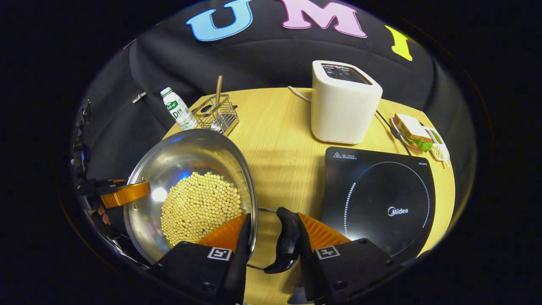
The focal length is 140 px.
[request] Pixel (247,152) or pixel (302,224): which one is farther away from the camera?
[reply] pixel (247,152)
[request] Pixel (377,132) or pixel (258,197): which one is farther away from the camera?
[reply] pixel (377,132)
